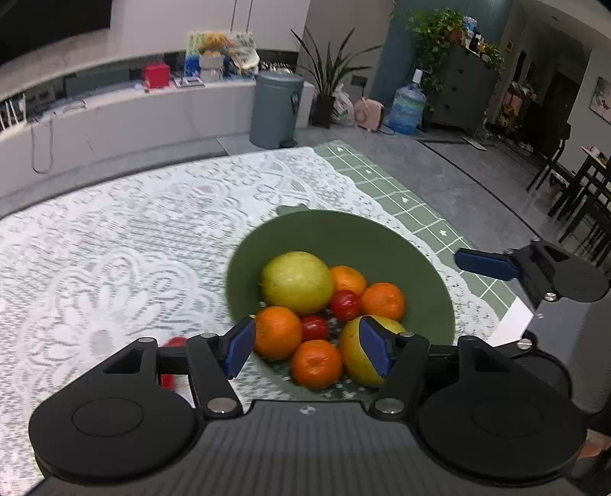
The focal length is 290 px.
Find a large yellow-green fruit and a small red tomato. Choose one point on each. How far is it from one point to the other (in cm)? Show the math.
Large yellow-green fruit: at (296, 281), depth ≈ 25.0 cm
Small red tomato: at (344, 305), depth ≈ 25.6 cm
Gap across the image ≈ 4.9 cm
Depth gap = 25.6 - 25.0 = 0.6 cm
Straight-line distance = √(gap across the image² + depth gap²) = √(4.9² + 0.6²) = 4.9 cm
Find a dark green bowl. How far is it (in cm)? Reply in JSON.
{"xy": [340, 238], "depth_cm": 30.2}
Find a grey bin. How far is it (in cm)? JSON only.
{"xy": [277, 90], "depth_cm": 122.8}
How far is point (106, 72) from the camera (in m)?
1.03
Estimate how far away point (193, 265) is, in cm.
31.2
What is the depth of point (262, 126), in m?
1.39
